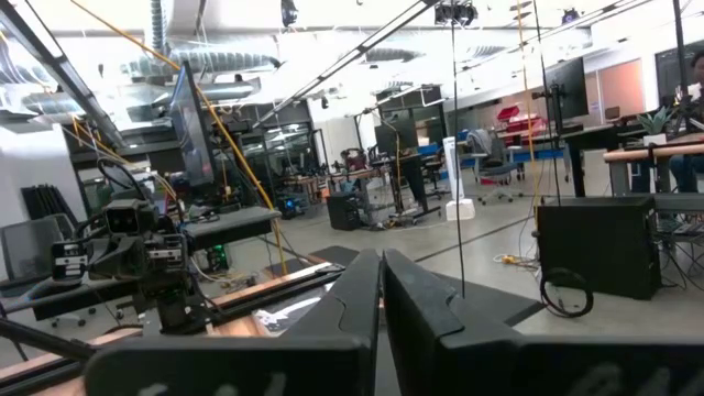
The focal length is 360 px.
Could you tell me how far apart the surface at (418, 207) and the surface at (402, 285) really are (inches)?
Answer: 186.2
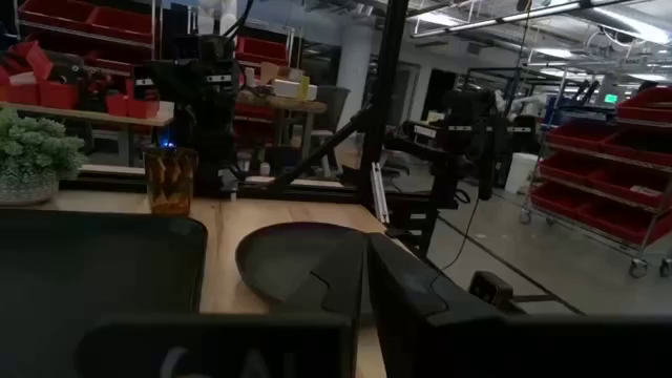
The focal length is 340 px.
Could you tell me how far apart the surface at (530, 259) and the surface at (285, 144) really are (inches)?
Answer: 91.7
